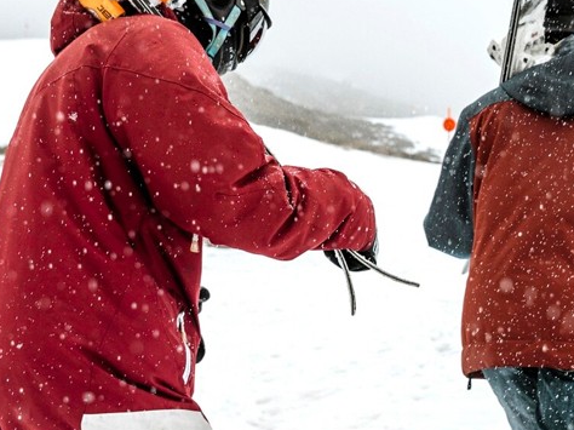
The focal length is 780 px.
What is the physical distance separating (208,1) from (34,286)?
1.04 meters

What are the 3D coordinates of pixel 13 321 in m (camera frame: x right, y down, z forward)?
(-0.54, 0.21, 1.56)

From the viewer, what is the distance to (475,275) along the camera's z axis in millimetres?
2748

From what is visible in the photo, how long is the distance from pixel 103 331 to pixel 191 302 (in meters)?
0.25

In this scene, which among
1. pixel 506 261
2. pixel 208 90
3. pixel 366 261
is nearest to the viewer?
pixel 208 90

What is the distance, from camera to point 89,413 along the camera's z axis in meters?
1.51

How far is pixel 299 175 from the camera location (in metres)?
1.73

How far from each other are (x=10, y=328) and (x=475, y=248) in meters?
1.76

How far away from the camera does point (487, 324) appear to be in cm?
266

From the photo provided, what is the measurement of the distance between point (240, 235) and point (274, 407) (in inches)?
167

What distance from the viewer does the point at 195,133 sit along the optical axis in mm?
1514

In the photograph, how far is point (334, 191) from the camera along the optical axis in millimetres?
1810

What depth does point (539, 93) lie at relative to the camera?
101 inches

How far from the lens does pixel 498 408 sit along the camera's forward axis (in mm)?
5225

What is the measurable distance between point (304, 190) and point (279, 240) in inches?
5.1

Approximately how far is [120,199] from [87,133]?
0.49 ft

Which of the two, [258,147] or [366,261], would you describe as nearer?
[258,147]

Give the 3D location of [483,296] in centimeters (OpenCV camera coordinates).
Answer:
(68, 28, 269)

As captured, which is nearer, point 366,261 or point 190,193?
point 190,193

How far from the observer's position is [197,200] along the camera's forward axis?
5.09 feet

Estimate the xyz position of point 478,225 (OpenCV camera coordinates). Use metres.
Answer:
(0.69, 0.04, 2.79)

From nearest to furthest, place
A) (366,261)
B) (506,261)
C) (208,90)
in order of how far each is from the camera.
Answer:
1. (208,90)
2. (366,261)
3. (506,261)

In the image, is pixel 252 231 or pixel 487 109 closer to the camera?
pixel 252 231
